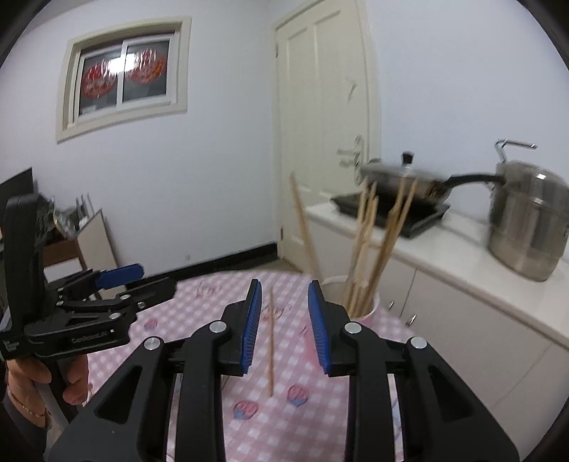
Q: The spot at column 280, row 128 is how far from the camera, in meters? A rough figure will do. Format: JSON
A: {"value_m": 1.53}
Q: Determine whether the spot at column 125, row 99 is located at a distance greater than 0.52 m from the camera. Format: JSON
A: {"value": true}
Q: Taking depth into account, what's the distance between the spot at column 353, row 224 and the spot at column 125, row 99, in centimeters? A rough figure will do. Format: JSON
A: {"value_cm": 168}
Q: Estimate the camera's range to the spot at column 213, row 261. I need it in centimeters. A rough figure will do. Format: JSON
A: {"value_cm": 172}
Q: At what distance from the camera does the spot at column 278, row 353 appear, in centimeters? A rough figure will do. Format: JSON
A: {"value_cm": 28}
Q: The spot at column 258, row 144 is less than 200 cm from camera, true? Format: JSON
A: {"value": true}
